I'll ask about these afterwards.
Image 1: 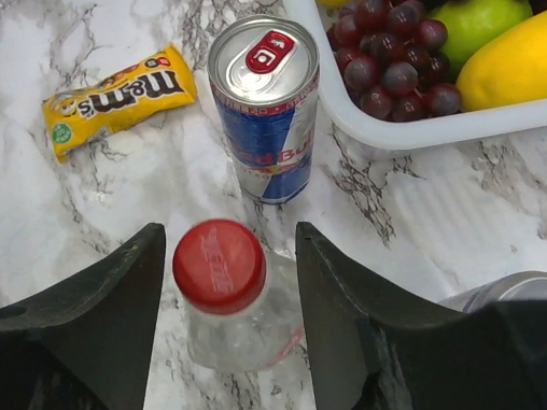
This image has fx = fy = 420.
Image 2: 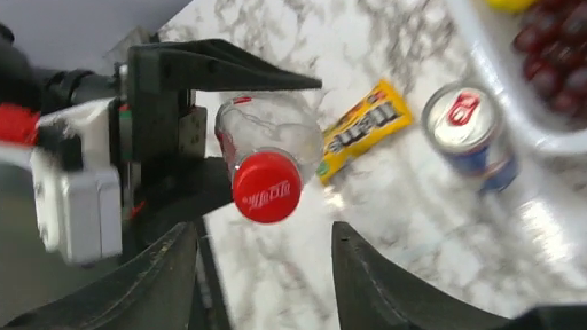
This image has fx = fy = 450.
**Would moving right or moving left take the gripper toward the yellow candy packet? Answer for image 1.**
left

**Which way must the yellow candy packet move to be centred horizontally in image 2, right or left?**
left

